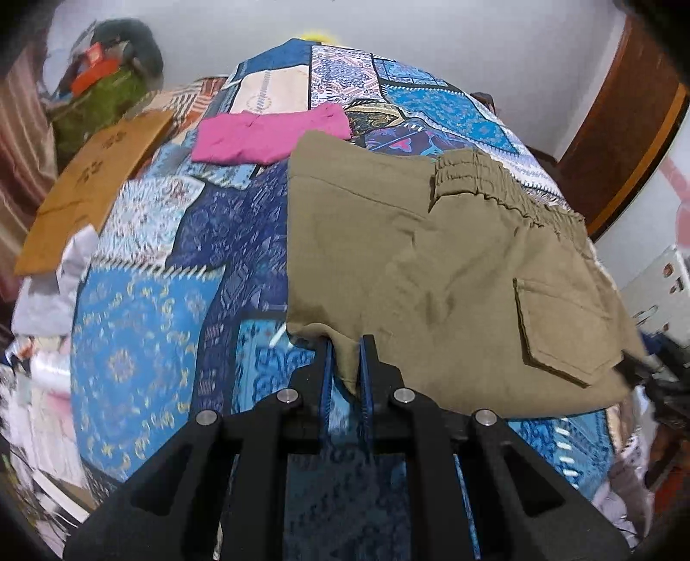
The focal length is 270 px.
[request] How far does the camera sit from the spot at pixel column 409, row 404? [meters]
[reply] around 0.070 meters
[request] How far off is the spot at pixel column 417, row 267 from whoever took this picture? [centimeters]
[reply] around 14.6 centimeters
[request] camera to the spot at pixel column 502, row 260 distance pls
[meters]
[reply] around 0.148 meters
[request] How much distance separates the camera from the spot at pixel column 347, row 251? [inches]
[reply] around 5.9 inches
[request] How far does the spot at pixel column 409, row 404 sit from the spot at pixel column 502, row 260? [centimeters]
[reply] around 12.2 centimeters
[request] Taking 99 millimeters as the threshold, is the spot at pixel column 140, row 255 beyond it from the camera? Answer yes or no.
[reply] yes
